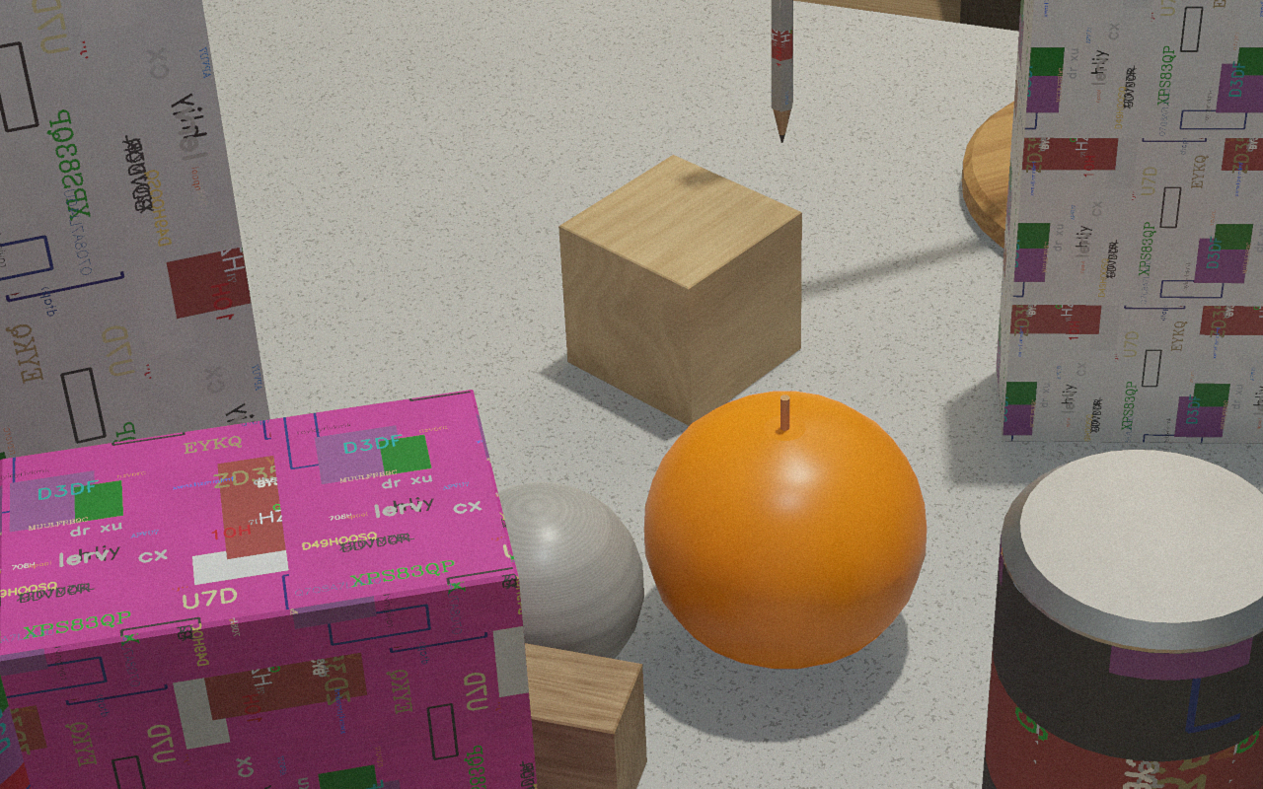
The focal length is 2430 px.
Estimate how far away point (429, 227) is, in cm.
86.1
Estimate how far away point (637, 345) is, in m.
0.763
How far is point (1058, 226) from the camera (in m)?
0.703
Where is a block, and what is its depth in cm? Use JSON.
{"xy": [682, 288], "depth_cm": 73.3}
